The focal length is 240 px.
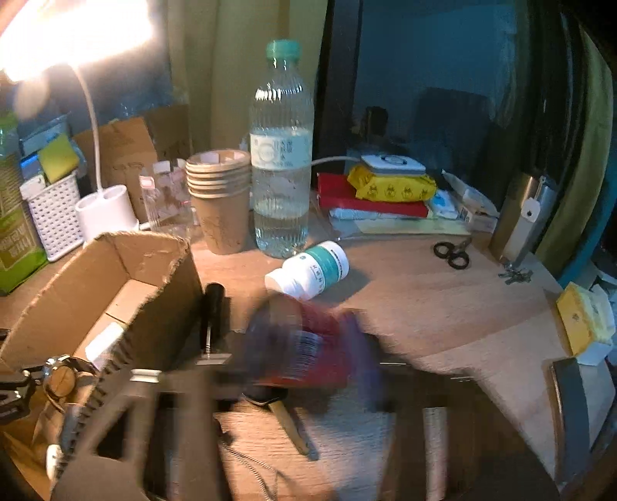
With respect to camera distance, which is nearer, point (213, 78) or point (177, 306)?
point (177, 306)

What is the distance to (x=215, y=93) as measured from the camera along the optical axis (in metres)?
0.311

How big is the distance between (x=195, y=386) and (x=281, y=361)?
0.042m

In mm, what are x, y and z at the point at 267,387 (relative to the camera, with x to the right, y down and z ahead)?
(-25, 90, 139)

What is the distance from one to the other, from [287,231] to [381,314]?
0.438ft

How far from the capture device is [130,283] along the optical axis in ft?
0.705

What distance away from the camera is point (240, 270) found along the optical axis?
0.848 ft

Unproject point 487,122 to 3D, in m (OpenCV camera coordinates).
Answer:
(0.537, -0.381, 0.464)

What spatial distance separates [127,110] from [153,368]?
1.330 ft

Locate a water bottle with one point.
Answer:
(282, 154)

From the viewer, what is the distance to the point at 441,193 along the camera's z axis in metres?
0.397

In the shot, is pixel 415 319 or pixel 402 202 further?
pixel 402 202

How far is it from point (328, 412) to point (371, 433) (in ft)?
0.118

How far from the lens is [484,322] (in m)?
0.203

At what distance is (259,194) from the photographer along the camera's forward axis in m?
0.239

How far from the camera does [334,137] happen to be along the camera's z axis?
406 mm

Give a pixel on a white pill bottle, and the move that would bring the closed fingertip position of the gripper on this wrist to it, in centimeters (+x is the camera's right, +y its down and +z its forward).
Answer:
[312,270], offset (0.6, -2.1, 7.9)

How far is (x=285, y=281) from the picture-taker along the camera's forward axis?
0.199 metres

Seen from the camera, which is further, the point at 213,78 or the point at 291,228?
the point at 213,78

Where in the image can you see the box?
[96,278]
